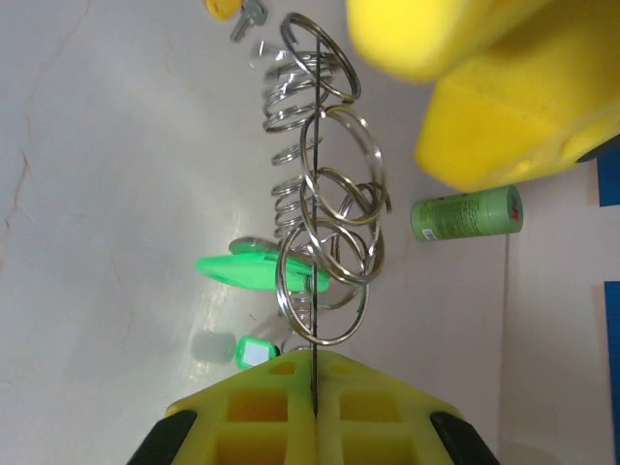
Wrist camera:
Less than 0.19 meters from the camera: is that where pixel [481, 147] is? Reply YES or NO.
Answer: YES
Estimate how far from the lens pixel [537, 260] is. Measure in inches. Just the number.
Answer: 25.2
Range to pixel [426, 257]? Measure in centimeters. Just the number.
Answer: 45.9
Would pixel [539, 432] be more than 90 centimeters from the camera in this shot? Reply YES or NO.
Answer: NO
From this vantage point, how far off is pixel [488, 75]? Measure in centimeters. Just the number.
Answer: 8.0
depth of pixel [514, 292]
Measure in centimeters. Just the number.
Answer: 64.5
